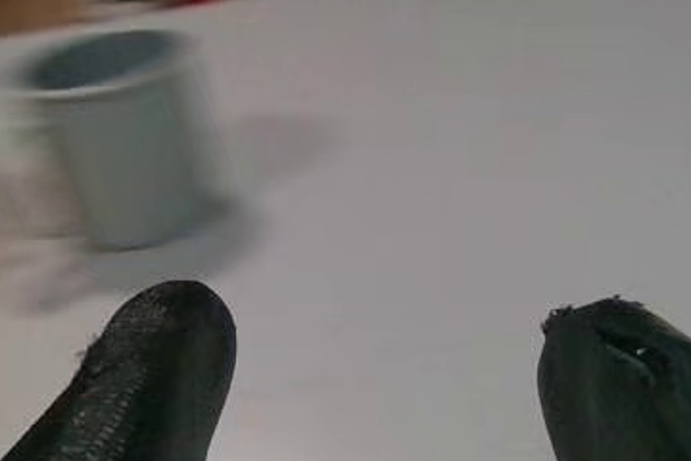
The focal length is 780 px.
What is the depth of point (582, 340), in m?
0.091
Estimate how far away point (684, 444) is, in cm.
6.8
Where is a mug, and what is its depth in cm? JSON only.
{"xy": [116, 102], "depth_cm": 31.8}
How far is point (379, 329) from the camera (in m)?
0.295
